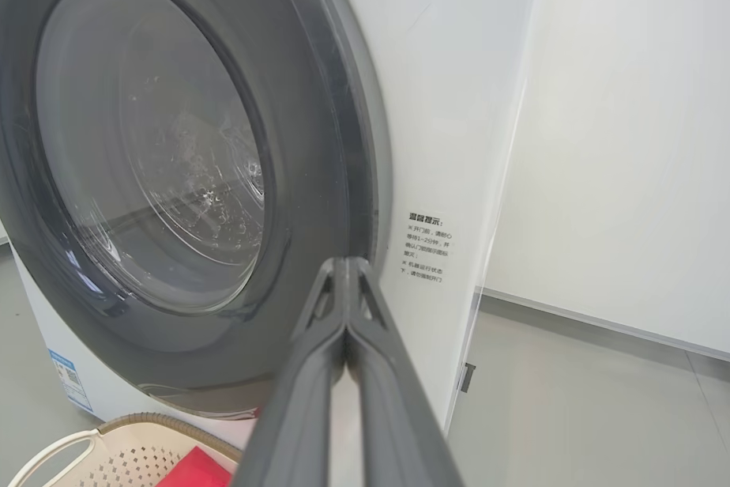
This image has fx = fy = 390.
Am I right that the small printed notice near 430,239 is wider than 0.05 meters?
nope
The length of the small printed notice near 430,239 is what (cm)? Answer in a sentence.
Based on the photo, the length of the small printed notice near 430,239 is estimated at 4.8 centimeters.
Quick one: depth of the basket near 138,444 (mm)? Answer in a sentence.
The range from the camera to the basket near 138,444 is 506 millimeters.
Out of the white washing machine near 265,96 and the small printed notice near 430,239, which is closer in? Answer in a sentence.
The nearer to the camera, of the white washing machine near 265,96 and the small printed notice near 430,239, is the white washing machine.
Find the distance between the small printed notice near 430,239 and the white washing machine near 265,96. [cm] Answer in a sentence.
A straight line from the small printed notice near 430,239 to the white washing machine near 265,96 would be 14.4 centimeters long.
